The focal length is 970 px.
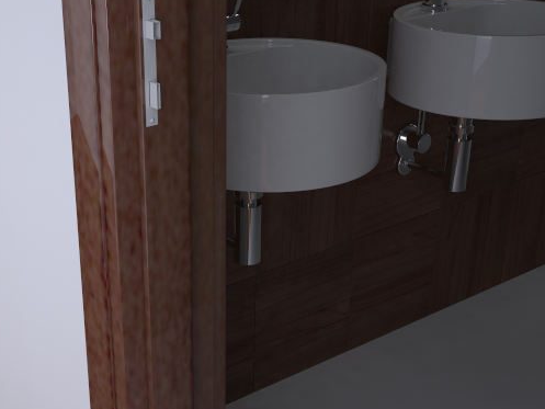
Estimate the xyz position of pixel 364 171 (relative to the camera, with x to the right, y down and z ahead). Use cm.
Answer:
(16, -6, 172)

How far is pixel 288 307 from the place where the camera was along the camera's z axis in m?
2.33

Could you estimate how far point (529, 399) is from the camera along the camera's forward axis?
235 cm

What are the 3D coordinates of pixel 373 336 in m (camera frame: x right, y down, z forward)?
(0.26, 0.35, 2.59)

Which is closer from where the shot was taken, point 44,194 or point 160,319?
point 160,319

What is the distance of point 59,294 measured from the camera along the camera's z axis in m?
1.30

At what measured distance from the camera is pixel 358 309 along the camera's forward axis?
8.24 ft

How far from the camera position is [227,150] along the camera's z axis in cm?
162

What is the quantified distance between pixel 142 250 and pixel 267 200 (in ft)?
3.63

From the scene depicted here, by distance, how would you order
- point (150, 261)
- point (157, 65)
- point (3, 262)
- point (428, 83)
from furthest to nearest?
1. point (428, 83)
2. point (3, 262)
3. point (150, 261)
4. point (157, 65)

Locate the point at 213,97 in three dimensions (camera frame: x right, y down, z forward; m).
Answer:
(-0.07, -0.12, 1.11)

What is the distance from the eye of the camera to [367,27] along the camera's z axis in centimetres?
223

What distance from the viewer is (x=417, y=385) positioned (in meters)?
2.40

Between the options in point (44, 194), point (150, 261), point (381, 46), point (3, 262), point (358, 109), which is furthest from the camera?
point (381, 46)

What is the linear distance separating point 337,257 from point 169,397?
127cm

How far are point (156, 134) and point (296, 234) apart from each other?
4.14 feet

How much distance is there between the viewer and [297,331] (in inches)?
93.6

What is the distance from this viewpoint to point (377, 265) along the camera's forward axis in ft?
8.24

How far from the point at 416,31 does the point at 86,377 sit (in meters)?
1.10

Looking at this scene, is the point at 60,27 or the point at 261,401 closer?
the point at 60,27

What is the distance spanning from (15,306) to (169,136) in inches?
20.8

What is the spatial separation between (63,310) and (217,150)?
0.35 metres

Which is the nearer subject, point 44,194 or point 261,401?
point 44,194
